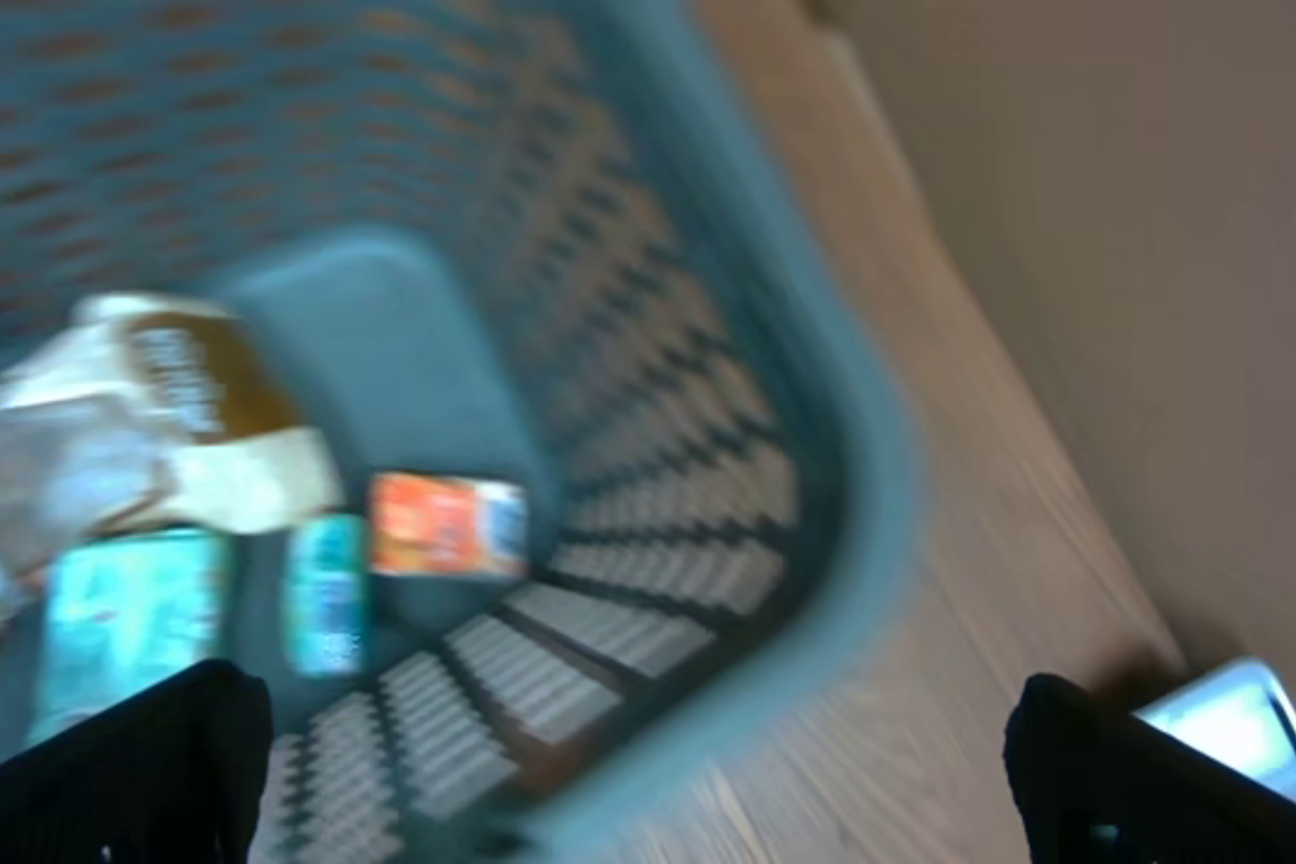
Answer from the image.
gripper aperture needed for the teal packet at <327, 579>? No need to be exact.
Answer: About 36 mm.
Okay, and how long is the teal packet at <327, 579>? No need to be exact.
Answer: About 73 mm.
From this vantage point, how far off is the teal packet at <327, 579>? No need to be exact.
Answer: About 364 mm.
